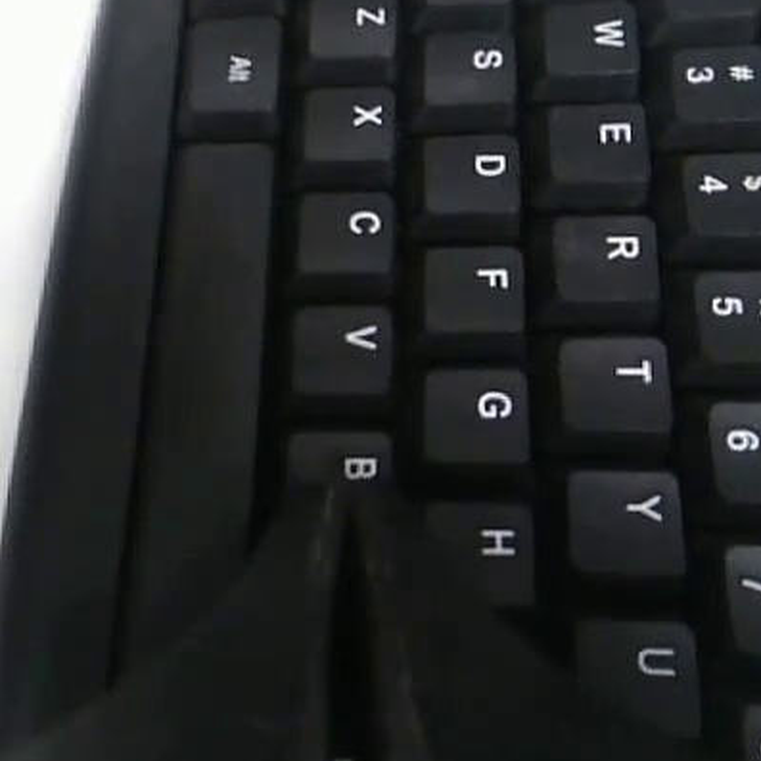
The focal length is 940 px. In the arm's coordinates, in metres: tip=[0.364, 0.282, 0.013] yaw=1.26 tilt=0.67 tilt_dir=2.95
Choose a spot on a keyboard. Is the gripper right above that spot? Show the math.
Keyboard: at (530, 221)
Spot straight below the gripper: (350, 603)
Error right in the picture ≈ 0.026 m
Error up in the picture ≈ 0.056 m
Picture right, in the arm's axes = (cos(yaw), sin(yaw)) = (cos(1.26), sin(1.26)) = (0.306, 0.952)
Picture up, in the arm's axes = (-sin(yaw), cos(yaw)) = (-0.952, 0.306)
Move = error right · picture right + error up · picture up = 0.026 · (0.306, 0.952) + 0.056 · (-0.952, 0.306) = (-0.045, 0.042) m
Goal = tip + move = (0.364, 0.282) + (-0.045, 0.042) = (0.319, 0.324) m
Distance to move = √((-0.045)² + 0.042²) = 0.062 m
Lined up (within 0.02 m)? 0.062 ≥ 0.02, so no
